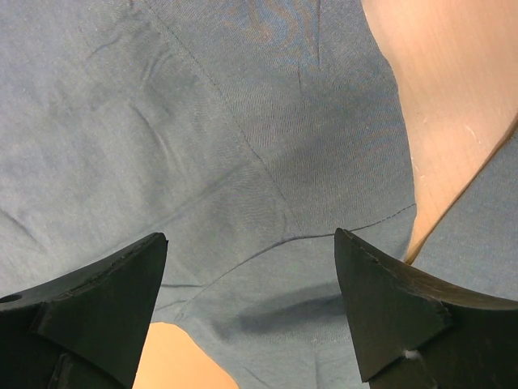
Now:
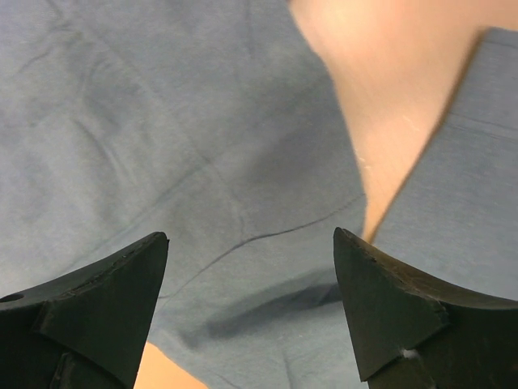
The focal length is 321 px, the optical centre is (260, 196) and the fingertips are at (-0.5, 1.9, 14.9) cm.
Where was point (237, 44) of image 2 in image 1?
[303, 42]
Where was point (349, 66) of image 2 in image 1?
[415, 70]
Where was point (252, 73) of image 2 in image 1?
[315, 72]
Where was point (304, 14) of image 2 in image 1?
[374, 12]
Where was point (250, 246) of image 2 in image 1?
[291, 245]
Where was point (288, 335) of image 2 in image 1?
[322, 339]
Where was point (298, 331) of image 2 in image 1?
[332, 336]
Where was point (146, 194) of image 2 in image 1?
[193, 184]
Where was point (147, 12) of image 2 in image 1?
[217, 6]
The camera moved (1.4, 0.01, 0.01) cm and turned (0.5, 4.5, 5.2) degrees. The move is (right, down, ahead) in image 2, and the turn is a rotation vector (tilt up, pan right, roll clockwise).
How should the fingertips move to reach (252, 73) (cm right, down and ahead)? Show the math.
Match in image 1: (315, 72)
Lens distortion: small
Without the rotation = (315, 72) rotated by (-0.5, -4.5, -5.2) degrees = (278, 73)
Parallax in x = 278 - 252 = 26 px
Pixels from centre = 278 - 260 = 18 px
Depth = (focal length * move right - pixels from centre * move ahead) / parallax = (321 * 1.4 - 18 * 0.01) / 26 = (449.4 - 0.18) / 26 = 449.22 / 26 = 17.3 cm
Right of the camera = (x - centre x) * depth / focal length = (252 - 260) * 17.3 / 321 = -0.4 cm
Down from the camera = (y - centre y) * depth / focal length = (73 - 196) * 17.3 / 321 = -6.6 cm
Offset = (right, down, depth) - fingertips = (-0.4, -6.6, 17.3) - (-0.5, 1.9, 14.9) = (0.1, -8.5, 2.4) cm
Between the fingers? no
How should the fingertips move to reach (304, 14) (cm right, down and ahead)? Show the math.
Match in image 1: (374, 12)
Lens distortion: small
Without the rotation = (374, 12) rotated by (-0.5, -4.5, -5.2) degrees = (330, 12)
Parallax in x = 330 - 304 = 26 px
Pixels from centre = 330 - 260 = 70 px
Depth = (focal length * move right - pixels from centre * move ahead) / parallax = (321 * 1.4 - 70 * 0.01) / 26 = (449.4 - 0.7) / 26 = 448.7 / 26 = 17.3 cm
Right of the camera: about 2.4 cm
Down from the camera: about -10.0 cm
Offset = (right, down, depth) - fingertips = (2.4, -10.0, 17.3) - (-0.5, 1.9, 14.9) = (2.9, -11.9, 2.4) cm
Between the fingers? no
